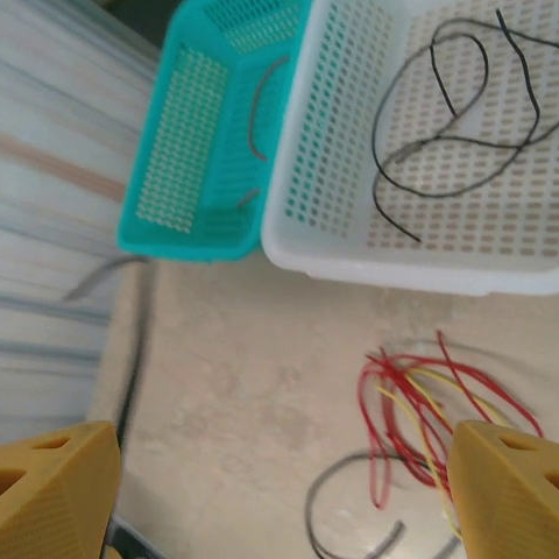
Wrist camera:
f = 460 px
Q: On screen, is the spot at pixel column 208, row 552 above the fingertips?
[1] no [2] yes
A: 1
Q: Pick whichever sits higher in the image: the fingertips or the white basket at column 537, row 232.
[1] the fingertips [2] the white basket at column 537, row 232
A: 2
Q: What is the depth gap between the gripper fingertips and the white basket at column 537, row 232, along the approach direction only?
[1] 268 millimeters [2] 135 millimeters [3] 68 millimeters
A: 1
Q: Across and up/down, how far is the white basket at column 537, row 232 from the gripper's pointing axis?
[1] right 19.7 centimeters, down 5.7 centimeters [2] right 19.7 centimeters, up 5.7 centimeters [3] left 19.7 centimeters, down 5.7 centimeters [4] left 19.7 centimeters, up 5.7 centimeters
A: 1
